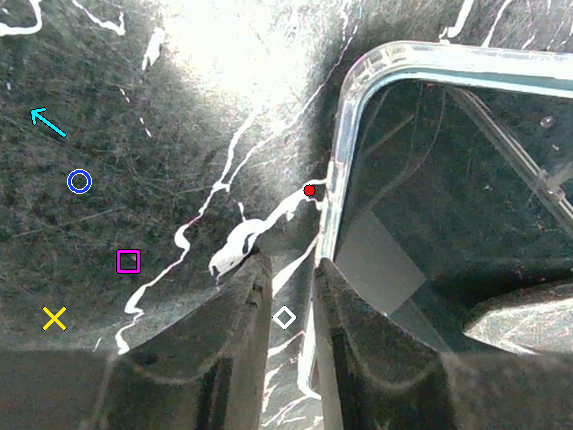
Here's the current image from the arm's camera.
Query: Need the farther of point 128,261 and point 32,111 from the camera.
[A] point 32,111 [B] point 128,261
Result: [B]
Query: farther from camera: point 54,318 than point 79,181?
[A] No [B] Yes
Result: [B]
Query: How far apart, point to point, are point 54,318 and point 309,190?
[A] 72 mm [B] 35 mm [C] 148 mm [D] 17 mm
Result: [A]
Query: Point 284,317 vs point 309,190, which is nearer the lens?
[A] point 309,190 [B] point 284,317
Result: [A]
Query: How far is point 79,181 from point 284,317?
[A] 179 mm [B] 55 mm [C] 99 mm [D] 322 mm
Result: [C]
